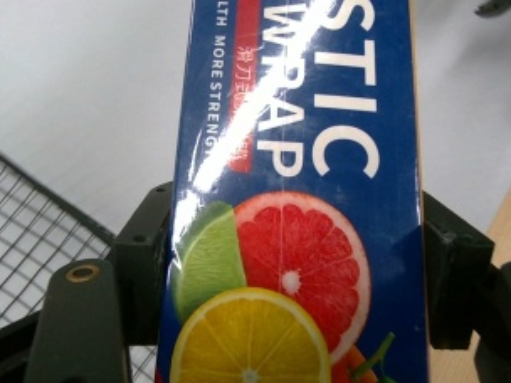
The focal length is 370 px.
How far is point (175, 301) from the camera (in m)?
0.08
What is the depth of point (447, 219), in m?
0.08
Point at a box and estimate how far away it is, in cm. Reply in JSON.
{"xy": [293, 321], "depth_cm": 7.4}
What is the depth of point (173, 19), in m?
0.29
